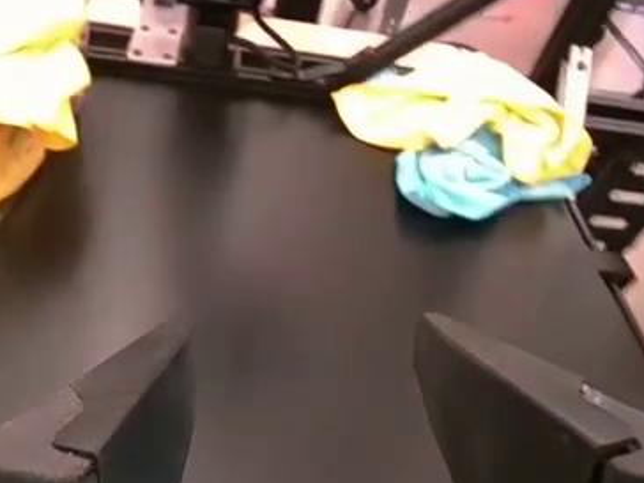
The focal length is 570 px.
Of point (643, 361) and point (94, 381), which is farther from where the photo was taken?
point (643, 361)

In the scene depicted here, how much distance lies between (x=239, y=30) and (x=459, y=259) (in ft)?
1.200

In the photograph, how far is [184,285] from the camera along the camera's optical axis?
0.415 m

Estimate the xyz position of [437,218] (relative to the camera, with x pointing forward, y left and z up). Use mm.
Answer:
(534, -103, 21)

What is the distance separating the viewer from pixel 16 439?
0.058m

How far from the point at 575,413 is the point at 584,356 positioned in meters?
0.430

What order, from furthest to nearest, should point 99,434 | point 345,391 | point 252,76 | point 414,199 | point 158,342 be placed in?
1. point 252,76
2. point 414,199
3. point 345,391
4. point 158,342
5. point 99,434

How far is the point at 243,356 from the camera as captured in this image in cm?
38.7

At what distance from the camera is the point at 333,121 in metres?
0.603

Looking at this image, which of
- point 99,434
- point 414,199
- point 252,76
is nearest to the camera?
point 99,434

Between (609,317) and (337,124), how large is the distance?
0.304 m

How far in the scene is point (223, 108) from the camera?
57.6 cm

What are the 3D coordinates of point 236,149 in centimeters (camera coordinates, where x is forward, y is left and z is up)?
(53.6, 8.1, 8.6)

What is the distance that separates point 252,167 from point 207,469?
0.282m

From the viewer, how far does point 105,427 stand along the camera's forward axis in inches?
2.42

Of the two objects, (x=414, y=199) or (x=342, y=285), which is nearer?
(x=342, y=285)

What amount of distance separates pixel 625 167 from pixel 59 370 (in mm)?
663

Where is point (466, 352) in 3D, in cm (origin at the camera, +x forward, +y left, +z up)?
(8.8, -2.1, -1.7)

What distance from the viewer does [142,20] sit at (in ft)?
2.038

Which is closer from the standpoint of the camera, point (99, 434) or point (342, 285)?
point (99, 434)

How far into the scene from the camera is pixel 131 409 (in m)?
0.066

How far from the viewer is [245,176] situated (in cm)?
51.3

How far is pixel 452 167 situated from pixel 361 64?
151mm
